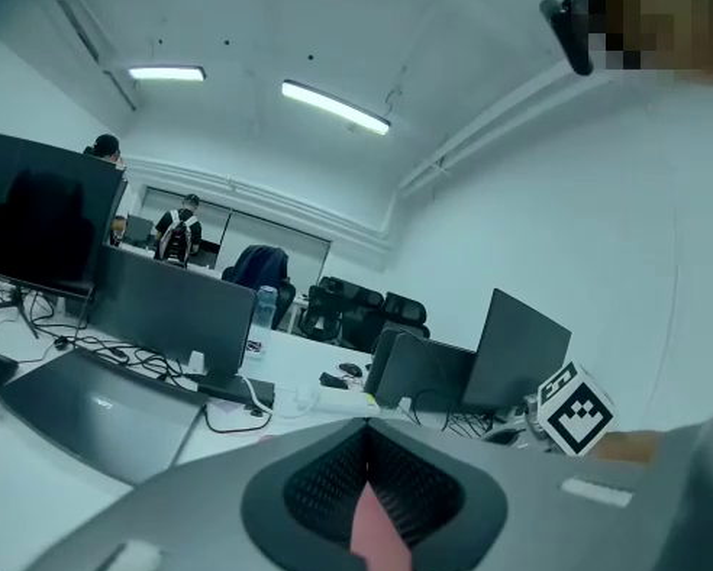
the spot at pixel x=268, y=297 or the spot at pixel x=271, y=221 farther away ... The spot at pixel x=271, y=221.
the spot at pixel x=409, y=305 or the spot at pixel x=161, y=309 farther away ... The spot at pixel x=409, y=305.
the spot at pixel x=292, y=373 or the spot at pixel x=525, y=283 farther away ... The spot at pixel x=525, y=283.
camera depth of the spot at pixel x=274, y=216 ... 339 centimeters.
point-to-point distance the spot at pixel x=409, y=305–the spot at pixel x=525, y=283 ... 83 centimeters.
distance between the spot at pixel x=292, y=373 and the spot at pixel x=274, y=216 ... 323 centimeters.
